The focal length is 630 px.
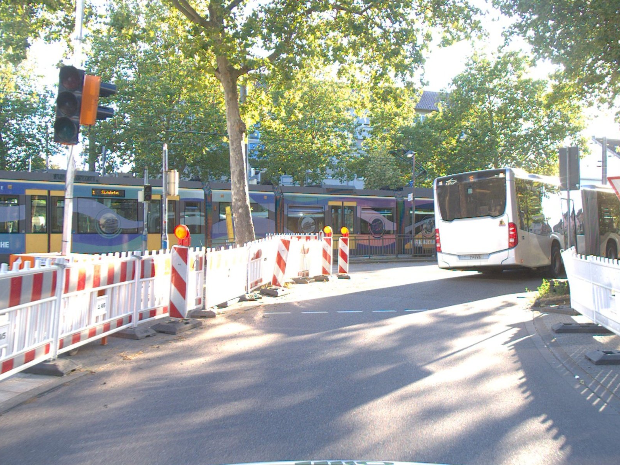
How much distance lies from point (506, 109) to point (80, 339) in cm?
4952

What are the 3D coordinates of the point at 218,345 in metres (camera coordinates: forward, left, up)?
(8.24, 1.21, -1.41)

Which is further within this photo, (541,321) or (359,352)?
(541,321)

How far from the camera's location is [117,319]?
7.92 metres

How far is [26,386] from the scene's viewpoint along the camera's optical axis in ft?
18.9

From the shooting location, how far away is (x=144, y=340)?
857cm

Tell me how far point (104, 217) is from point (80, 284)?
17070 millimetres

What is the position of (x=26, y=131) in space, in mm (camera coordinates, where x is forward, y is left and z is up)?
(55863, 25290, 8626)

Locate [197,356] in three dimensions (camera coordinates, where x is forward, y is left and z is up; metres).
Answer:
(7.51, 1.35, -1.41)

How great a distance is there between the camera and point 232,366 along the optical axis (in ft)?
23.0

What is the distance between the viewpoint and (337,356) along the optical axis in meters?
7.59

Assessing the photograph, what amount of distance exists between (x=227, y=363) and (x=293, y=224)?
20.7 meters

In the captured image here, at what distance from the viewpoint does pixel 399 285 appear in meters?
16.7

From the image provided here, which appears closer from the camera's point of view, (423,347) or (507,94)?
(423,347)

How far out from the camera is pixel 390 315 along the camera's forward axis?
36.7 feet

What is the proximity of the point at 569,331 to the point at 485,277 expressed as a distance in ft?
33.4

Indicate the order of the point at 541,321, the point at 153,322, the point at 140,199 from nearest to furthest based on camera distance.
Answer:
the point at 153,322 < the point at 541,321 < the point at 140,199

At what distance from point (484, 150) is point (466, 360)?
46.3 meters

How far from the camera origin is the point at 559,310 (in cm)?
1178

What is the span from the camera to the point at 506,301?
44.7 feet

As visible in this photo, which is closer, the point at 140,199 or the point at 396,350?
the point at 396,350

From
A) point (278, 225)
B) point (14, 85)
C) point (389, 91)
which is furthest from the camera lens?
point (14, 85)

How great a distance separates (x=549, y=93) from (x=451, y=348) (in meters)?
23.2
